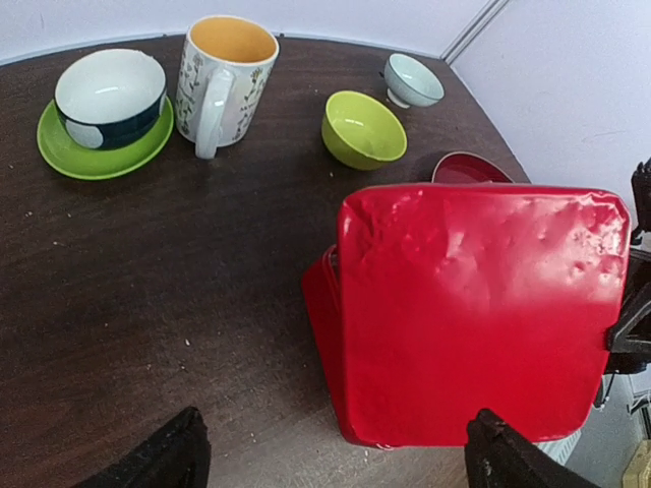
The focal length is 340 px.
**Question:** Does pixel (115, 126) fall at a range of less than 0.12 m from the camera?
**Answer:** no

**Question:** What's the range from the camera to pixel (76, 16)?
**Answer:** around 0.292 m

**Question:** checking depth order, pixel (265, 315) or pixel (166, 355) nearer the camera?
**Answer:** pixel (166, 355)

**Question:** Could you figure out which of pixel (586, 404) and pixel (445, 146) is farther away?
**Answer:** pixel (445, 146)

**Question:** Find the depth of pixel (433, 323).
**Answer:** around 0.171 m

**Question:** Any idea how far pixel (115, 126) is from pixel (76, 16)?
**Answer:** around 0.269 m

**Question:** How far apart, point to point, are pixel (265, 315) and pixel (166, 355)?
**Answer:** around 0.096 m

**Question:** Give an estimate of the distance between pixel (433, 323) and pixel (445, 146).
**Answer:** around 0.460 m

